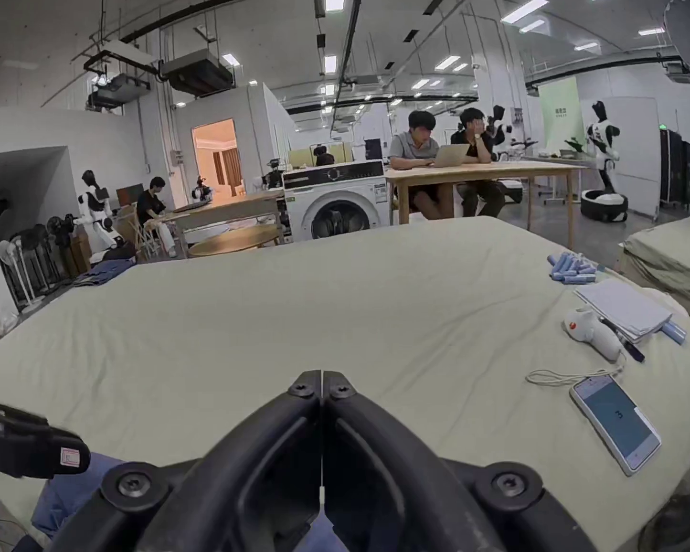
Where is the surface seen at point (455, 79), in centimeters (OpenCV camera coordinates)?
(404.3, -667.0, 730.8)

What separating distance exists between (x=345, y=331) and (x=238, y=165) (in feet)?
22.28

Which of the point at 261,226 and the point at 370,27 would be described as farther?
the point at 370,27

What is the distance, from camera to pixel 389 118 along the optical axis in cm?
795.8

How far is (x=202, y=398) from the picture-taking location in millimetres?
349

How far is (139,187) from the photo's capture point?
14.476 feet

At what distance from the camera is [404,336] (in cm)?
45.6

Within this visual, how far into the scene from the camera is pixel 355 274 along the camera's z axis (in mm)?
724

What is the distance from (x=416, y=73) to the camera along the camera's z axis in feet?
24.05

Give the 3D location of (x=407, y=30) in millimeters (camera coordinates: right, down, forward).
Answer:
(2299, -7983, 6369)

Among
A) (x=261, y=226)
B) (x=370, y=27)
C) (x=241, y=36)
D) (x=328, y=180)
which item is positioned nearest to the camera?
(x=328, y=180)

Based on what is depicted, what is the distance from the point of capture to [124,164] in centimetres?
420.8

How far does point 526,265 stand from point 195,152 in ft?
22.95

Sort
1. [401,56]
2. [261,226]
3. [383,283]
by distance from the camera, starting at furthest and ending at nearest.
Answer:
[401,56] → [261,226] → [383,283]

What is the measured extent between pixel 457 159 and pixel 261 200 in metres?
1.49

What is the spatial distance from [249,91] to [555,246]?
6.78 m

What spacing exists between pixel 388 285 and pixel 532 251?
0.47 m

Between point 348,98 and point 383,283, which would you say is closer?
point 383,283

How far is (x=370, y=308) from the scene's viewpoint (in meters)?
0.56

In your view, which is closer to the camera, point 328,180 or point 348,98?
point 328,180

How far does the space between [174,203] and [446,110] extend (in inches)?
355.60

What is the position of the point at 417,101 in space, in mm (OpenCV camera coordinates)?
(2597, -5815, 7775)

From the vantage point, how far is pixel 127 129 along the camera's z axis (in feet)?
13.68
